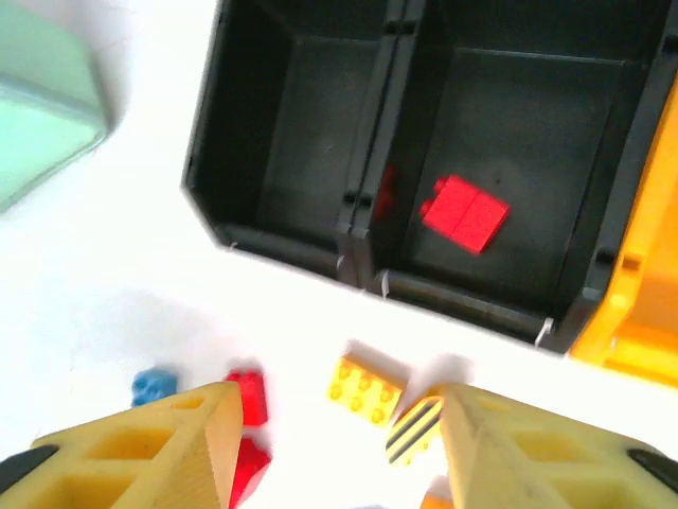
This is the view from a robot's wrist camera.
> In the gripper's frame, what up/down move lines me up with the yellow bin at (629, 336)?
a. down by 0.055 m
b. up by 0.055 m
a
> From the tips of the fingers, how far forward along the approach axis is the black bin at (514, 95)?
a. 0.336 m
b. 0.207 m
b
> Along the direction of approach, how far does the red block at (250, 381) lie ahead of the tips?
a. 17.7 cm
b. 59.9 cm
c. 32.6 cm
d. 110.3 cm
a
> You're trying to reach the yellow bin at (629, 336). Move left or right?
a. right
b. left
a
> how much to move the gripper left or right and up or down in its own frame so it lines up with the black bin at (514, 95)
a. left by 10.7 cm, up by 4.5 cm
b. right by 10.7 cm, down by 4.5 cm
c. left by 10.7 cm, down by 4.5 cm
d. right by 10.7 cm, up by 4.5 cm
d
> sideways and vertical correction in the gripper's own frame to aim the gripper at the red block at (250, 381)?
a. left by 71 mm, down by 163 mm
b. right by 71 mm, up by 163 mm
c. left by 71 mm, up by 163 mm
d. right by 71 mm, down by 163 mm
a
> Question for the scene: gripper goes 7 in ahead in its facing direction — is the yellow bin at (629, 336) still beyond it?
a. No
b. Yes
a
